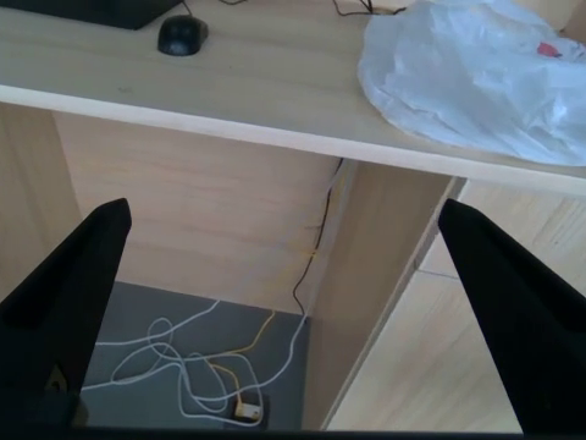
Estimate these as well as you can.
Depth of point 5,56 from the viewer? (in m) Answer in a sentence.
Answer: I'd estimate 0.409 meters.
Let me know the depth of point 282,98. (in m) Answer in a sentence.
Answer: It's about 0.420 meters away.
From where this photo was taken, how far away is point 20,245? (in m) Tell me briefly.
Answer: Depth: 0.882 meters.
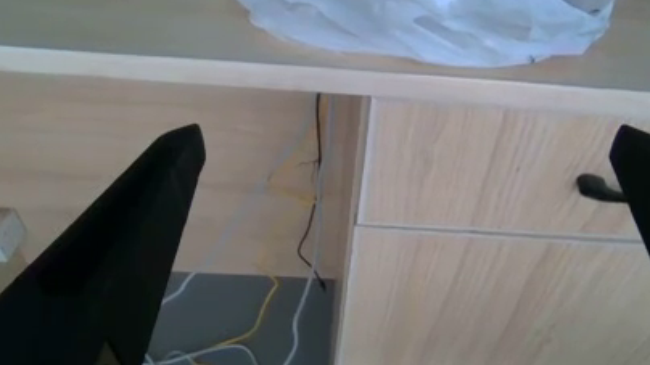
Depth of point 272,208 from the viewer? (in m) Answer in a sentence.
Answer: I'd estimate 1.144 meters.
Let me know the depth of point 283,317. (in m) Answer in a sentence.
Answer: It's about 1.250 meters away.
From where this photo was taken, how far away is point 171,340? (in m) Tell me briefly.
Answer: Depth: 1.239 meters.
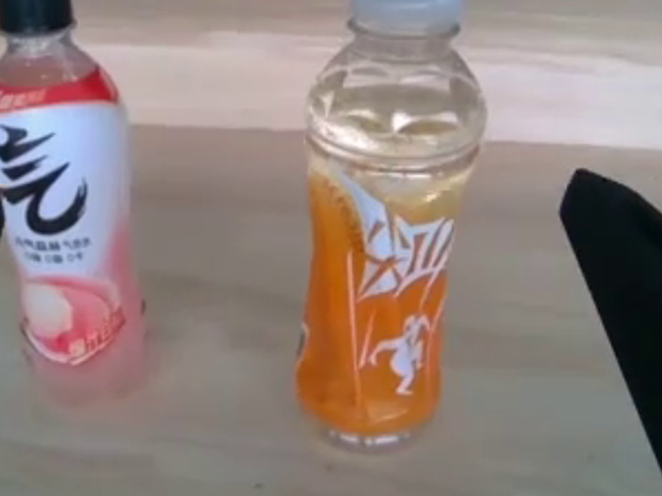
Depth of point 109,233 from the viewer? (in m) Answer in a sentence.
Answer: I'd estimate 0.312 meters.
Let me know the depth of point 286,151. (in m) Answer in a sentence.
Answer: It's about 0.606 meters away.
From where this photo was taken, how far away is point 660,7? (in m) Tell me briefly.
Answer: Depth: 0.569 meters.
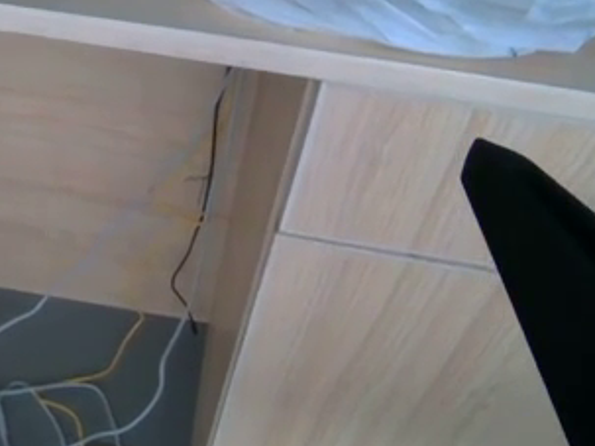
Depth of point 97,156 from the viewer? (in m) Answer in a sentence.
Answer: I'd estimate 1.029 meters.
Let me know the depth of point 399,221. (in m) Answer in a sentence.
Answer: It's about 0.467 meters away.
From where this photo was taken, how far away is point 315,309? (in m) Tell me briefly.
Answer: Depth: 0.539 meters.
